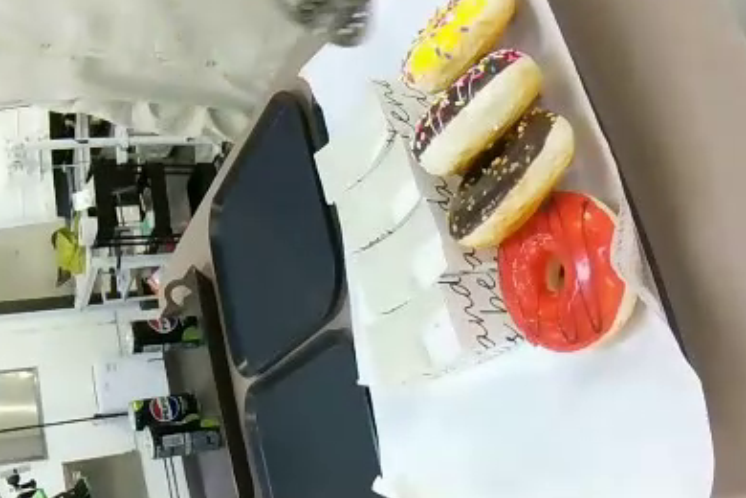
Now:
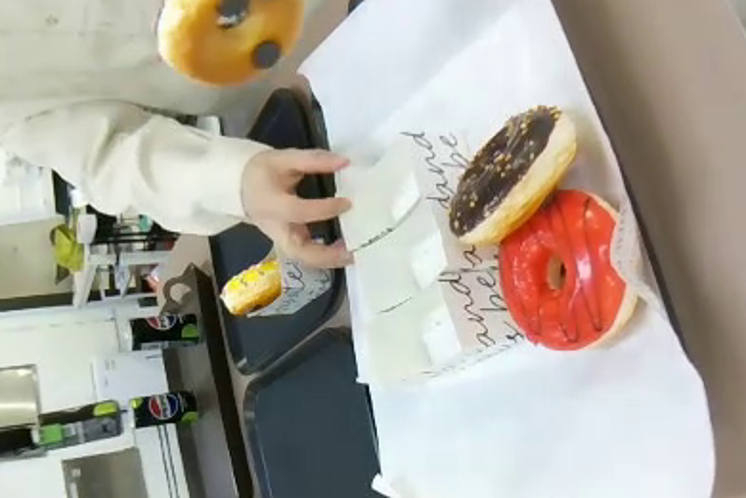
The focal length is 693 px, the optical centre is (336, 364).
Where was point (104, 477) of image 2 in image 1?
[105, 480]
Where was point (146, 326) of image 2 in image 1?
[147, 328]
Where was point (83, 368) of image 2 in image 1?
[84, 371]
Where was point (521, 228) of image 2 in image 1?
[519, 231]
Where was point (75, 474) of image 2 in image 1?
[76, 476]
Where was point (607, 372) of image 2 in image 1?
[606, 374]
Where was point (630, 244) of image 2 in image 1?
[629, 245]
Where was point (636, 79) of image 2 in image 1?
[634, 82]
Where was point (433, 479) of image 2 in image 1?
[433, 481]
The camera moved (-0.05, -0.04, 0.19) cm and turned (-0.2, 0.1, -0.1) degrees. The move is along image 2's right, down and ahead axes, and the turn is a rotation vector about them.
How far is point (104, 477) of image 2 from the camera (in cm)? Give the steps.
In image 1: (105, 480)
Lens distortion: too large to triangulate
Estimated depth: about 431.4 cm
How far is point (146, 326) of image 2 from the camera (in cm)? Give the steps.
In image 1: (147, 328)
Lens distortion: small
Corrected for the turn = (147, 328) rotated by (0.2, -0.1, 0.1) degrees = (146, 325)
Shift in y = 325 - 326 = -1 px, too small to triangulate
Estimated depth: about 105.7 cm
